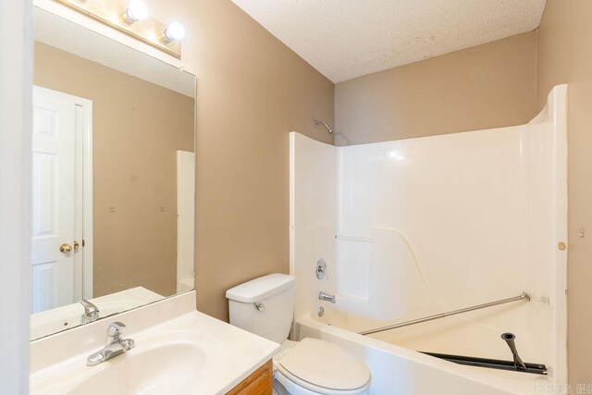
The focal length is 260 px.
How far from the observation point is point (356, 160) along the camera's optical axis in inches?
91.3

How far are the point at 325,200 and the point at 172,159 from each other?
133 cm

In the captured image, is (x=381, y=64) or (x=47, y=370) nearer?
(x=47, y=370)

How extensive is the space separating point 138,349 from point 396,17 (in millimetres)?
2098

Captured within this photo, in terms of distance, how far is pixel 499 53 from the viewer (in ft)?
6.01

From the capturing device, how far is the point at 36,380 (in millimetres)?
762

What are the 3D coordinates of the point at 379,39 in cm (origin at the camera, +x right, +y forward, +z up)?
(57, 181, 109)

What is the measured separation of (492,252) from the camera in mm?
1794

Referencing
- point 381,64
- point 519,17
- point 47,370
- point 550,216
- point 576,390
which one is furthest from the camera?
point 381,64

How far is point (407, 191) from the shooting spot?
2.09m

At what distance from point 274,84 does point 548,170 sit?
1635 mm

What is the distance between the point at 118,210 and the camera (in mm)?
1037

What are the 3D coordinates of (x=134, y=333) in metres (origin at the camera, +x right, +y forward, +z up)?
(-0.62, 1.01, -0.52)

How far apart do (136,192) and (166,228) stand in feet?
0.66

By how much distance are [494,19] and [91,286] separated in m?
2.51

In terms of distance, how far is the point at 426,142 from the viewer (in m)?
2.02

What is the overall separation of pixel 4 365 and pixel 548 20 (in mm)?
2366

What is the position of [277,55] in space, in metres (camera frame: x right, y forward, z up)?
(-0.12, 1.79, 0.96)

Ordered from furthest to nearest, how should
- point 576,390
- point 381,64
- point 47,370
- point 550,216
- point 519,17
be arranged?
point 381,64
point 519,17
point 550,216
point 576,390
point 47,370

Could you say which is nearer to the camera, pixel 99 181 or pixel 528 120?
pixel 99 181

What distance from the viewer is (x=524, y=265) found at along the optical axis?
1.70 m

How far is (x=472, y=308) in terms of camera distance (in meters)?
1.80
